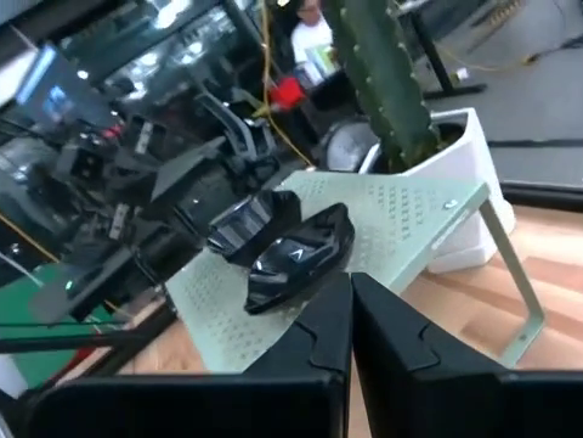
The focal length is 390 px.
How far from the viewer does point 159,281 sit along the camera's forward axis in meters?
0.767

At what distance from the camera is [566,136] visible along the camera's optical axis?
75.02 inches

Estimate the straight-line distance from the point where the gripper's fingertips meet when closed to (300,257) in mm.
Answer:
176

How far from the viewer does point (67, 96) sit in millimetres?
1432

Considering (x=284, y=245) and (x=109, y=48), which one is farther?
(x=109, y=48)

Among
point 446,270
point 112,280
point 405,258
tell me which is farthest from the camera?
point 112,280

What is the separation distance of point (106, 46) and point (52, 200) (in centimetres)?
141.1

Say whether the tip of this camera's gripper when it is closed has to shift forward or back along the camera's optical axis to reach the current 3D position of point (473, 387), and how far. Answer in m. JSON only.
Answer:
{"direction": "back", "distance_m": 0.069}

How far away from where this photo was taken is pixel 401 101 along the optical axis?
1.222 ft

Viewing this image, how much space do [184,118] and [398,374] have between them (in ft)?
12.934

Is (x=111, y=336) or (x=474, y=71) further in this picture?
(x=474, y=71)

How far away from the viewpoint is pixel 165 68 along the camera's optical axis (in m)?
3.625

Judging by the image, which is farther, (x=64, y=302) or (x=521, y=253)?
(x=64, y=302)

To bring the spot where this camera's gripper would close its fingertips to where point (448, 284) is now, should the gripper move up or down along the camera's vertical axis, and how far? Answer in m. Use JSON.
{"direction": "down", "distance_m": 0.054}

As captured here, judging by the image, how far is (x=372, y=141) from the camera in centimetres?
223.6

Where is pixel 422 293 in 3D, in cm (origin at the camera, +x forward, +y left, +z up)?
(44.0, -15.0, -8.5)

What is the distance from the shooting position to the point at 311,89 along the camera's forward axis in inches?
95.93

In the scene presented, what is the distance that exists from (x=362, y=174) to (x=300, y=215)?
0.093m

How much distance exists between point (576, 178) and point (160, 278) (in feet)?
5.801

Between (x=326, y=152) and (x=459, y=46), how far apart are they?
2.868 meters

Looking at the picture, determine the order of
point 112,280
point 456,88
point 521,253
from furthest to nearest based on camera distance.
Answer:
point 456,88 > point 112,280 > point 521,253

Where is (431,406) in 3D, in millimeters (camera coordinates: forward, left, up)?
(50, -18, -24)

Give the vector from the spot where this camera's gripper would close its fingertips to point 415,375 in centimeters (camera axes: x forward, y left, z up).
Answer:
(-5.3, 0.0, -0.4)

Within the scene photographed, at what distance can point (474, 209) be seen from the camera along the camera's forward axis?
0.880 ft

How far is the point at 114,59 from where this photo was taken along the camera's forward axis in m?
3.531

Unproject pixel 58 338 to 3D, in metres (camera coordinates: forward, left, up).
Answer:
(0.702, 0.401, -0.207)

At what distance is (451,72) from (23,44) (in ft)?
12.265
